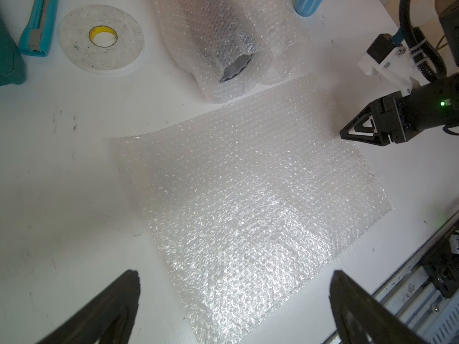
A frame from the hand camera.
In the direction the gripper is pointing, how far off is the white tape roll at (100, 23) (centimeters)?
32.6 centimeters

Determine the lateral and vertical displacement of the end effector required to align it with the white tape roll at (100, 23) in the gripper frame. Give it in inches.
8.8 inches left and 5.9 inches up

